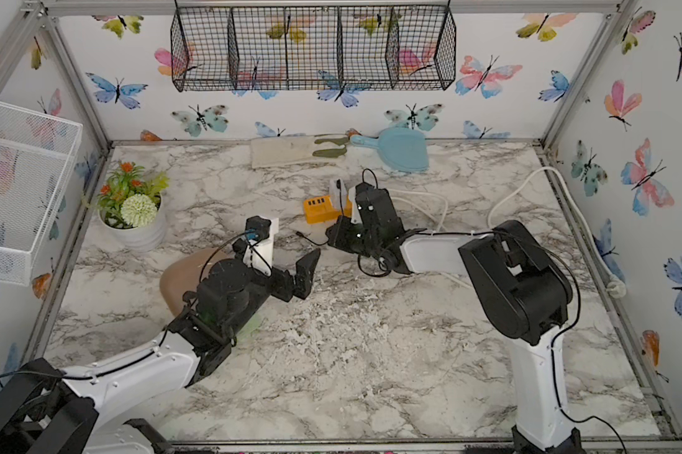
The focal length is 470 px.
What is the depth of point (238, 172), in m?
1.172
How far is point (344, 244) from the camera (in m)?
0.933
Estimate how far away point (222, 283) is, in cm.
62.8
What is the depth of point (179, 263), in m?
0.932
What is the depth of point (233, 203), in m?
1.111
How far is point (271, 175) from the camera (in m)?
1.165
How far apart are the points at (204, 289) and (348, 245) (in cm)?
38.2
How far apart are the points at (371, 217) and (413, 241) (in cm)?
10.8
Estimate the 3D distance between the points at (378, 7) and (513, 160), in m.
0.550
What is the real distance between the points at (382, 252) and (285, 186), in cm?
39.4
